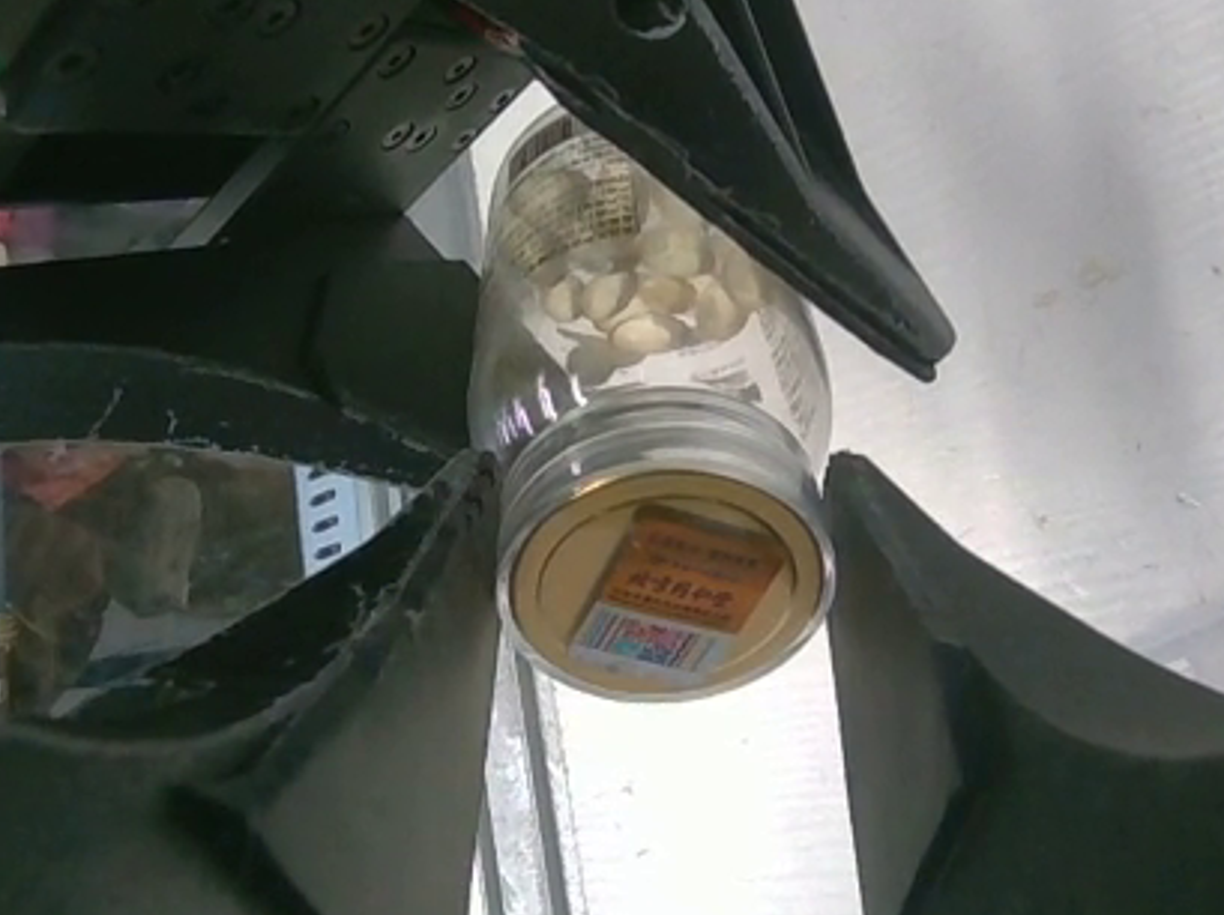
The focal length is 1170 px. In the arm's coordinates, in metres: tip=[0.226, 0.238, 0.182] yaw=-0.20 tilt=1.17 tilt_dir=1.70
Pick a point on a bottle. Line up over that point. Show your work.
Bottle: pixel (647, 375)
Going straight down, the gripper lands at: (1092, 509)
Gap right in the image ≈ 0.005 m, after correcting for the viewing angle (in raw pixels, the point is left of the landing spot)
Gap up in the image ≈ 0.012 m
Image right, in the arm's axes = (cos(yaw), sin(yaw)) = (cos(-0.20), sin(-0.20)) = (0.980, -0.199)
Image up, in the arm's axes = (-sin(yaw), cos(yaw)) = (0.199, 0.980)
Move = gap right × image right + gap up × image up = 0.005 × (0.980, -0.199) + 0.012 × (0.199, 0.980) = (0.007, 0.011) m
Target = tip + move = (0.226, 0.238) + (0.007, 0.011) = (0.233, 0.249) m
Length of the move = √(0.007² + 0.011²) = 0.013 m
Lined up to begin with (within 0.02 m)? 0.013 < 0.02, so yes
